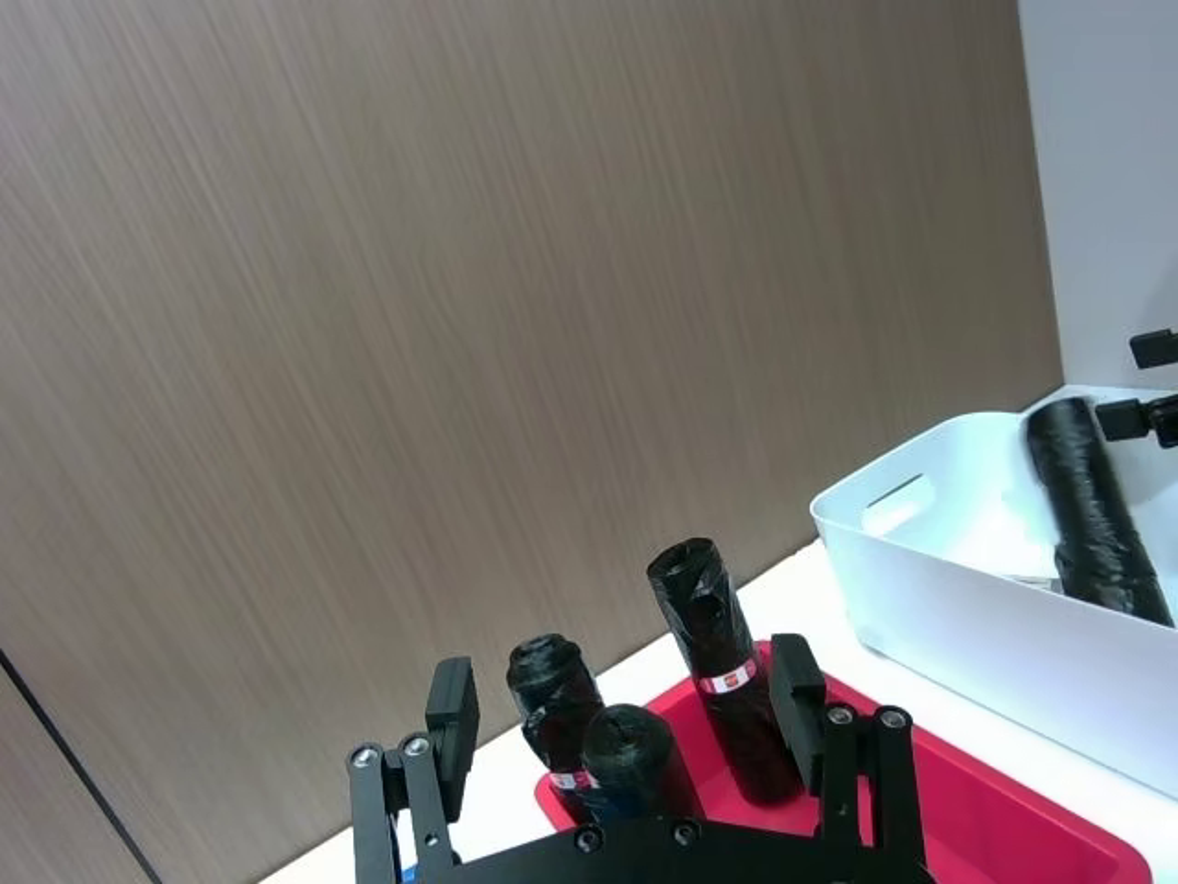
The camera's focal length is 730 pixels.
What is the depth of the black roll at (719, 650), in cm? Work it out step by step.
Real size: about 16.3 cm
Edge pixels: (675, 545), (783, 799)
Size in pixels = sqrt((783 - 675)^2 + (799 - 545)^2) = 276 px
Distance from the camera = focal length * real size / size in pixels = 730 * 16.3 / 276 = 43.1 cm
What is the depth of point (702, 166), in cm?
60.5
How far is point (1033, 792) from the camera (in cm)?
31.8
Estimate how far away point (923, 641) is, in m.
0.472
